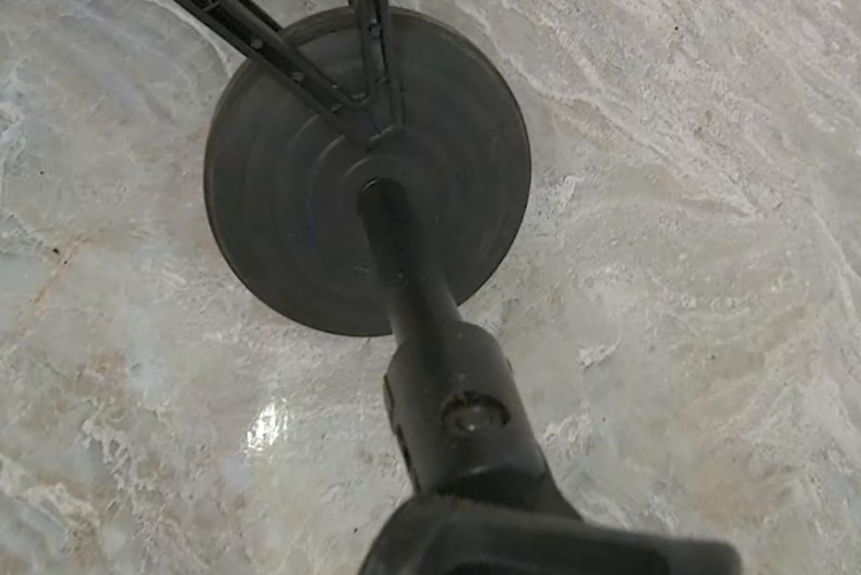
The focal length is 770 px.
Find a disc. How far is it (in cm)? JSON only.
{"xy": [287, 172], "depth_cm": 25.1}
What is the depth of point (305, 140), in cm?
24.9
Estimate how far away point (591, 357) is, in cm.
38.1
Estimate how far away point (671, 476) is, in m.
0.389
